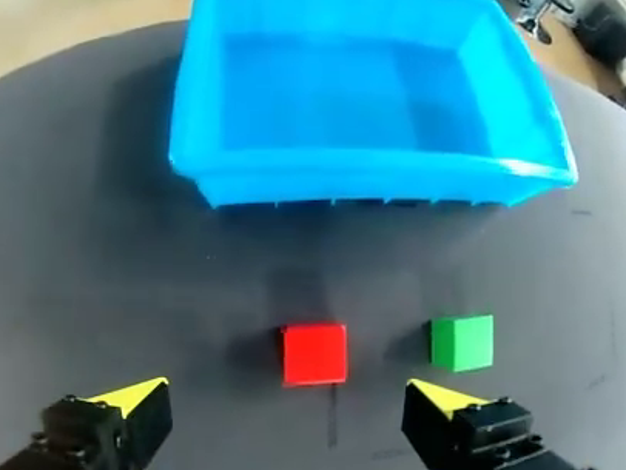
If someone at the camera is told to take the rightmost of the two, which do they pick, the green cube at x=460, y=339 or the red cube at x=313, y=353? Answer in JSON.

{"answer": "the green cube"}

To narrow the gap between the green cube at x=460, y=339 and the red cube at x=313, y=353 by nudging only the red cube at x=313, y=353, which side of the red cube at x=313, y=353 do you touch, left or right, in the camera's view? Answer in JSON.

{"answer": "left"}

